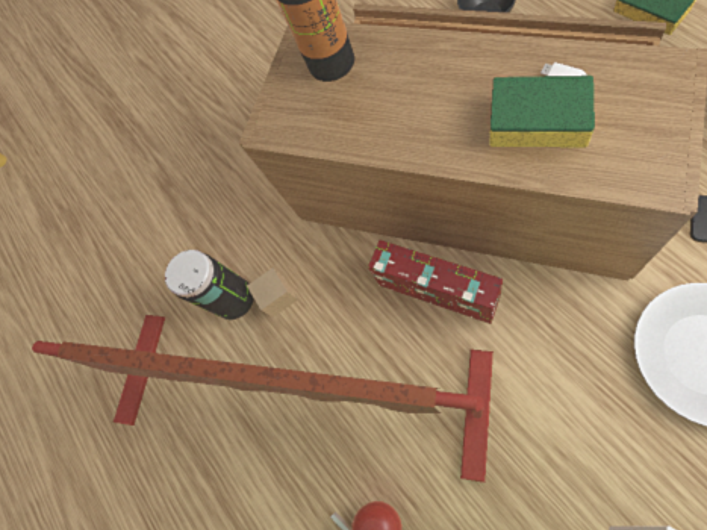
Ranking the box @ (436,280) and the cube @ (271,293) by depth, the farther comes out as the cube.
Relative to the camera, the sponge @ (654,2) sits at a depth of 73.2 cm.
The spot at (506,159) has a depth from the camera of 50.6 cm.
